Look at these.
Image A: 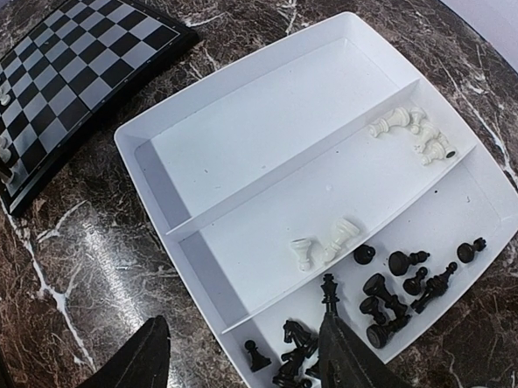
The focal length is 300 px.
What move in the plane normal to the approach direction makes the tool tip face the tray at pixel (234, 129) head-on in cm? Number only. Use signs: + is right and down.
[-0.9, -1.5]
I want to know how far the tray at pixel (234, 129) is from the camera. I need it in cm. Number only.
26.6
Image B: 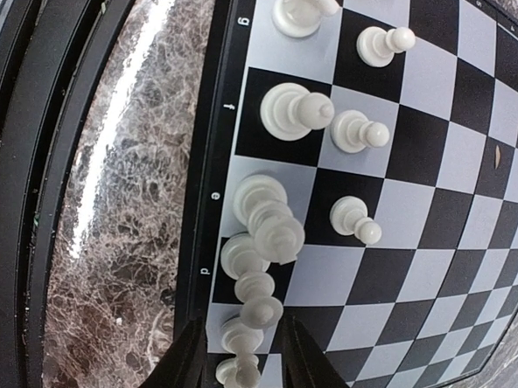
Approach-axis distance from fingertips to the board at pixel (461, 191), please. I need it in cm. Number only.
4.7
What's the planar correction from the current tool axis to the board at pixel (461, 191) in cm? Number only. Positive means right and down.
[10.9, -3.0]
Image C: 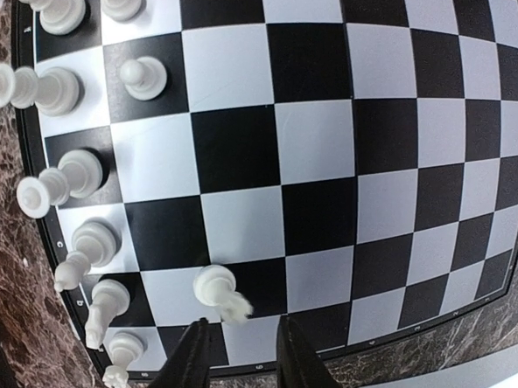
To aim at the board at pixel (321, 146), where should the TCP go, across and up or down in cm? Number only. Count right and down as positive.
[3.0, -5.0]
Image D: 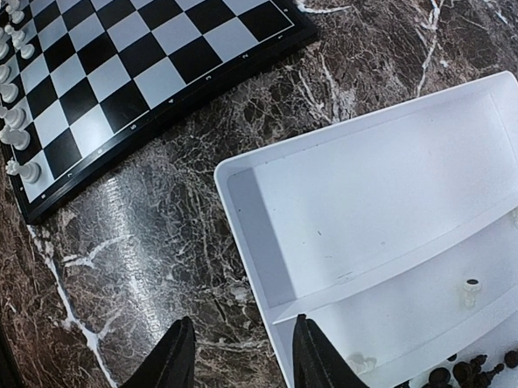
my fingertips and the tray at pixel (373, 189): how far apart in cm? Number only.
15.1
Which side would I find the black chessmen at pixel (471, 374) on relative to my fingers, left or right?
right
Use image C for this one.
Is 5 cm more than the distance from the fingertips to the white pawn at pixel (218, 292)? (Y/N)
Y
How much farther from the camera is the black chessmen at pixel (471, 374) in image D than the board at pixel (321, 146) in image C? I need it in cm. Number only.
5.4
